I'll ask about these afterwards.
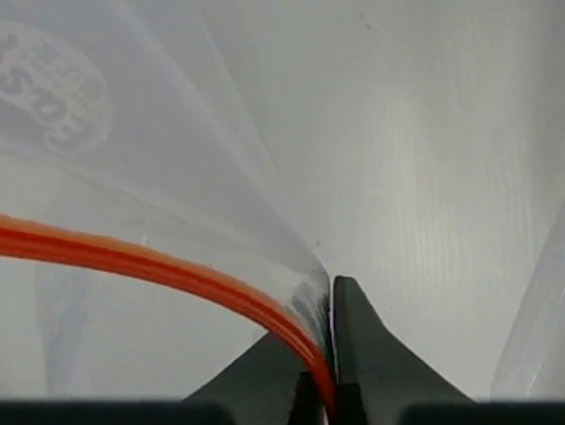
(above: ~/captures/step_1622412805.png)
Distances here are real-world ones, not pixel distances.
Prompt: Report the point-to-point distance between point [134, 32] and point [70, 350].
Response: 0.234m.

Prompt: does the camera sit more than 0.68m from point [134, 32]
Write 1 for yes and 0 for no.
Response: 0

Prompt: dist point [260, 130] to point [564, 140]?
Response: 0.135m.

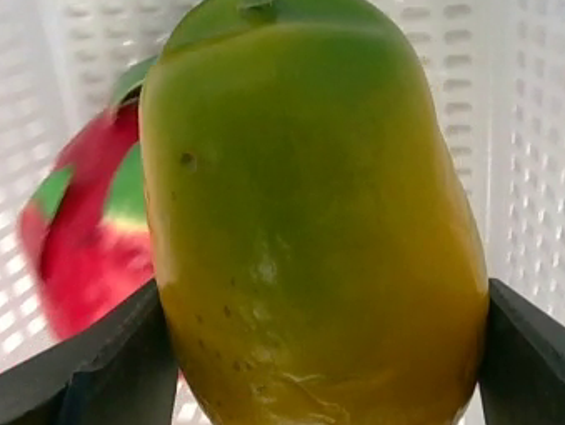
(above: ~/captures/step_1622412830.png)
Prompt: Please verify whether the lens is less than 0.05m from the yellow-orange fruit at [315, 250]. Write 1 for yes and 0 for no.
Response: 0

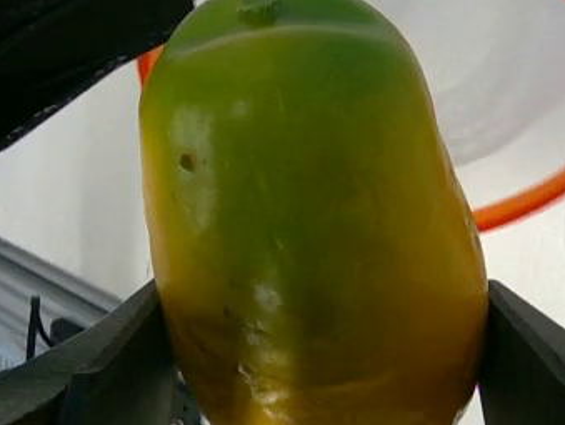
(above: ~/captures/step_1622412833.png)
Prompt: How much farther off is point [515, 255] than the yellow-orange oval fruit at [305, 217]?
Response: 0.297m.

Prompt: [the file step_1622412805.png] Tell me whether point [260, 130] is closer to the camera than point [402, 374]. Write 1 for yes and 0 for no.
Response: 0

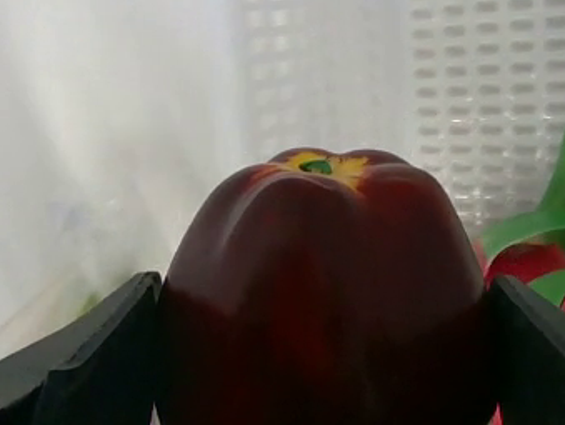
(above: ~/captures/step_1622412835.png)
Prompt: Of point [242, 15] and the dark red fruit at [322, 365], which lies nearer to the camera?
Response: The dark red fruit at [322, 365].

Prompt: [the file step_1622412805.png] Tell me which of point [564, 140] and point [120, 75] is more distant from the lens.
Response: Point [120, 75].

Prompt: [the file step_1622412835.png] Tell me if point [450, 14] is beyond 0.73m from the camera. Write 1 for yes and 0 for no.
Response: 0

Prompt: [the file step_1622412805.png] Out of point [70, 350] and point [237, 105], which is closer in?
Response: Point [237, 105].

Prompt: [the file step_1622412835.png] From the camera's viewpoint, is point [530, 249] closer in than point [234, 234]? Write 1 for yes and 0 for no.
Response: 0

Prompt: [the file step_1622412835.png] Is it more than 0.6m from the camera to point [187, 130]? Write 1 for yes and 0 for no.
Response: 0

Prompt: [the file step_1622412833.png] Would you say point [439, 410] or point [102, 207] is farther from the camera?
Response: Point [102, 207].

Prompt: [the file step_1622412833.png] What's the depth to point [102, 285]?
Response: 0.646m.

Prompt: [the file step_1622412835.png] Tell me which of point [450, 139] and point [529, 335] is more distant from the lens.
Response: Point [450, 139].

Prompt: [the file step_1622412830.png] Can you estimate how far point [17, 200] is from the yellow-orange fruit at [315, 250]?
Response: 0.219m.

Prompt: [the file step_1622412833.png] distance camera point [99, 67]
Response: 0.187m.

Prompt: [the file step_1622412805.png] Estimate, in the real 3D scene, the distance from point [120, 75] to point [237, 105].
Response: 0.067m.

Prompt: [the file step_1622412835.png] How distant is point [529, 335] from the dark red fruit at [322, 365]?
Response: 0.038m.

